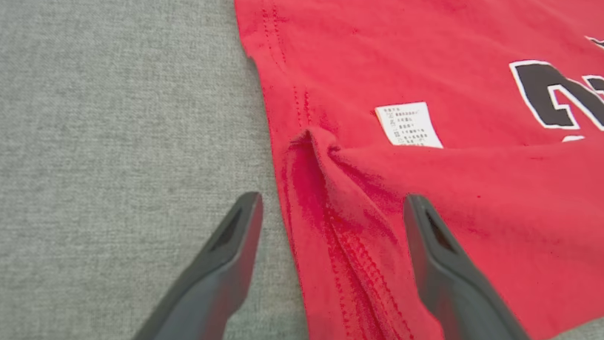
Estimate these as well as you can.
Which has the larger depth value, the surface at 388,27 or the surface at 255,308?

The surface at 388,27.

Tell me the distance from the viewpoint to the surface at 61,129. Use centimetres.

About 13.6 centimetres.

What's the distance from my viewpoint to the surface at 292,263 in centimetres?

About 13.1 centimetres.

distance camera the surface at 592,287
Use centimetres.

About 15.0 centimetres.

